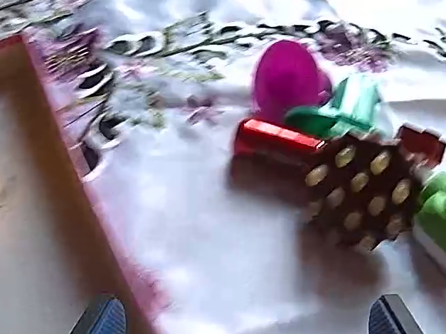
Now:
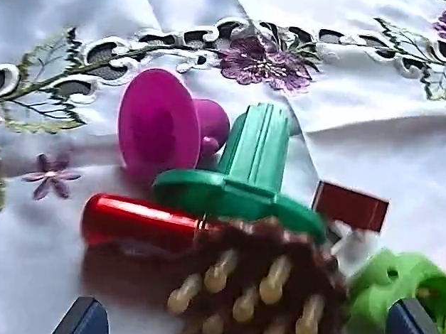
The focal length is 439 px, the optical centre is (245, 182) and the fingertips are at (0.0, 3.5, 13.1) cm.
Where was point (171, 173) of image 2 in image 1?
[300, 108]
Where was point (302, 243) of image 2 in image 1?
[394, 146]
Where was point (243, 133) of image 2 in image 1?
[346, 89]
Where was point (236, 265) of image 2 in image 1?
[354, 153]
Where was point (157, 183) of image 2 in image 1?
[289, 115]
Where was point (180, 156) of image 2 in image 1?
[305, 98]
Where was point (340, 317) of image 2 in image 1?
[416, 204]
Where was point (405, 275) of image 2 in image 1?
out of view
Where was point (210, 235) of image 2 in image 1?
[332, 140]
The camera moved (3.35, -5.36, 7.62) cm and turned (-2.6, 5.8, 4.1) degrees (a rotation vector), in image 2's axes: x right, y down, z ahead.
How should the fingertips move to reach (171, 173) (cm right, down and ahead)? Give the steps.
Match in image 1: (300, 108)
Lens distortion: small
Corrected for the turn = (300, 108) rotated by (2.6, -5.8, -4.1) degrees = (249, 86)
Shift in y = 86 - 173 = -87 px
Pixels from centre = 86 - 182 = -96 px
Depth = (focal length × move down - pixels from centre × move ahead) / shift = (439 × (-5.36) - (-96) × 7.62) / (-87) = (-2353.04 - (-731.52)) / (-87) = -1621.52 / (-87) = 18.6 cm
Right of the camera = (x - centre x) × depth / focal length = (171 - 245) × 18.6 / 439 = -3.1 cm
Down from the camera = (y - centre y) × depth / focal length = (173 - 182) × 18.6 / 439 = -0.4 cm
Offset = (right, down, depth) - fingertips = (-3.1, -0.4, 18.6) - (0.0, 3.5, 13.1) = (-3.1, -3.9, 5.5) cm
Between the fingers? no
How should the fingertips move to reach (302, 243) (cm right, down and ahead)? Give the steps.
Match in image 1: (394, 146)
Lens distortion: small
Corrected for the turn = (394, 146) rotated by (2.6, -5.8, -4.1) degrees = (343, 118)
Shift in y = 118 - 243 = -125 px
Pixels from centre = 118 - 182 = -64 px
Depth = (focal length × move down - pixels from centre × move ahead) / shift = (439 × (-5.36) - (-64) × 7.62) / (-125) = (-2353.04 - (-487.68)) / (-125) = -1865.36 / (-125) = 14.9 cm
Right of the camera = (x - centre x) × depth / focal length = (302 - 245) × 14.9 / 439 = 1.9 cm
Down from the camera = (y - centre y) × depth / focal length = (243 - 182) × 14.9 / 439 = 2.1 cm
Offset = (right, down, depth) - fingertips = (1.9, 2.1, 14.9) - (0.0, 3.5, 13.1) = (1.9, -1.4, 1.8) cm
Between the fingers? no
